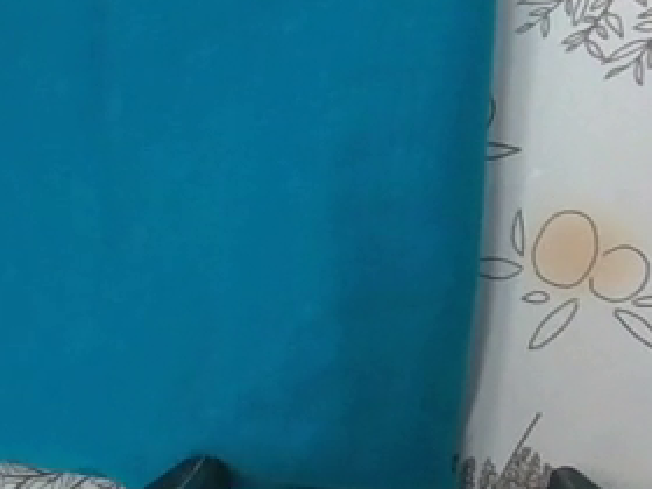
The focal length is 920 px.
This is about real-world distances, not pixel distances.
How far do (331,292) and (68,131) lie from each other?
68 mm

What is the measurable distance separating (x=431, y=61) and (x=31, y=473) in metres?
0.122

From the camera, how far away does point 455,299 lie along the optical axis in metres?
0.148

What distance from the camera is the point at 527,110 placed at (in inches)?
6.19

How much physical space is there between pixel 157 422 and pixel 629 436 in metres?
0.081

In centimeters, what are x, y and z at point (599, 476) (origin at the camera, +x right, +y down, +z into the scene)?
(4.5, 3.8, 14.5)

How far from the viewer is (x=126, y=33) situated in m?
0.178

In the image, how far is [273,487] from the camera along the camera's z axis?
15.9cm

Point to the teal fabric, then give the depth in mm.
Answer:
(80, 136), 181 mm

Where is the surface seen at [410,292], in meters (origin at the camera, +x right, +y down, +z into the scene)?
(0.014, 0.008, 0.146)

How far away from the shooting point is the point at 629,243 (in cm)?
14.7

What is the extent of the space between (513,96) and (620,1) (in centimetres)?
2.3

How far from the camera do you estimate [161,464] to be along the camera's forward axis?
0.159m

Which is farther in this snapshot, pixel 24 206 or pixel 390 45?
pixel 24 206

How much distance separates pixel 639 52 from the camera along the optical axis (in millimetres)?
150

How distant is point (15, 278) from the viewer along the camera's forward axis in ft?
0.608

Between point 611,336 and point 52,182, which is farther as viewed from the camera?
point 52,182
